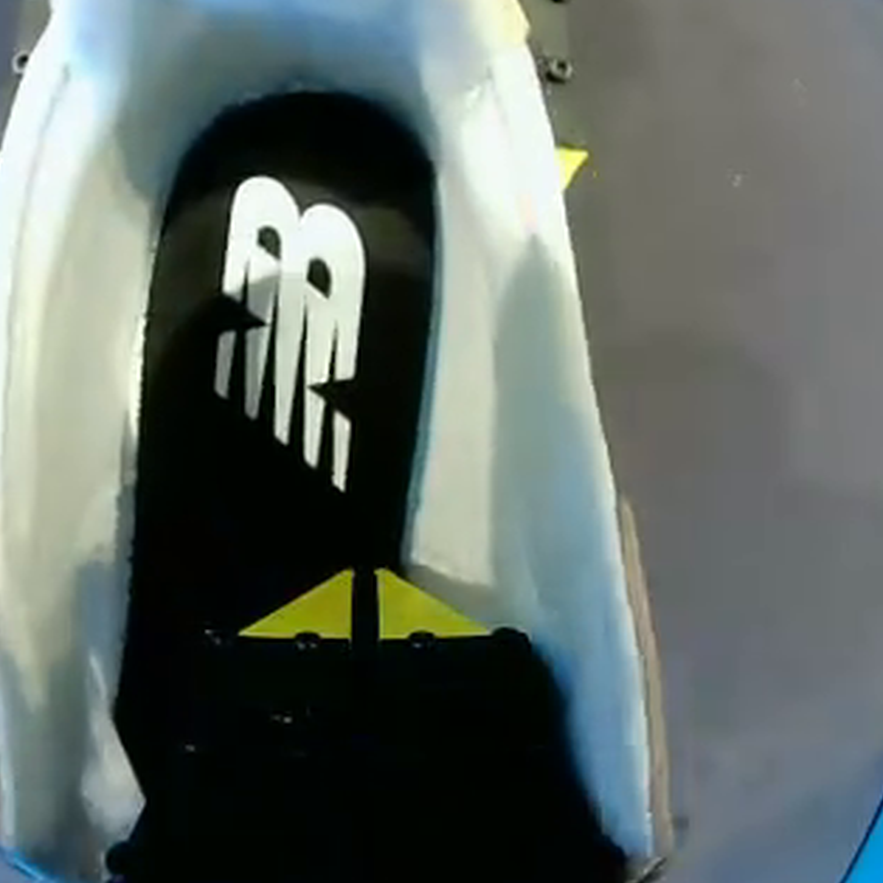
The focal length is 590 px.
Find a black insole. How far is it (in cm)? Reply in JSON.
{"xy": [293, 257], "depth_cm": 11.3}
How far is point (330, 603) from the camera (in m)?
0.098
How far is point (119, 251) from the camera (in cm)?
9.4
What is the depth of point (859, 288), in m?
0.164
